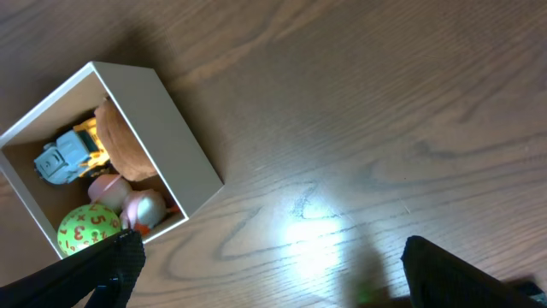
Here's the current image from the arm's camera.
> Lateral offset, tool tip to the green numbered ball at (90, 223)?
[a] left 8.5 inches
[b] right 8.5 inches
a
> Teleop check — nudging the hand 5 inches forward, would it still be short of the green numbered ball at (90, 223)?
[a] No
[b] Yes
b
